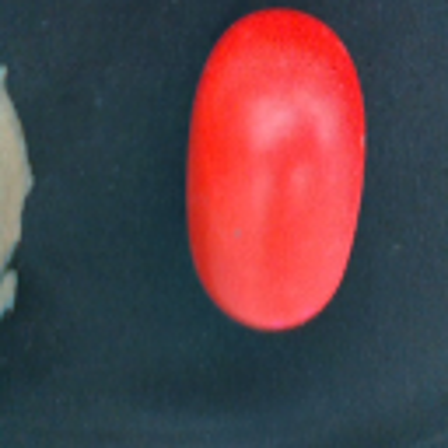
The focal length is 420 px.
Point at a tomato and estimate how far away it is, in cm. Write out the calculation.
Position in the image: (274, 166)
Opposite edges: (187, 164), (361, 174)
Span in the image = sqrt((361 - 187)^2 + (174 - 164)^2) = 174 px
Physical span: about 4.6 cm
Distance = focal length * physical span / span in the image = 420 * 4.6 / 174 = 11.1 cm
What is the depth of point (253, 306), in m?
0.116
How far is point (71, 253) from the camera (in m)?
0.151
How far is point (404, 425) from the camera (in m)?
0.192
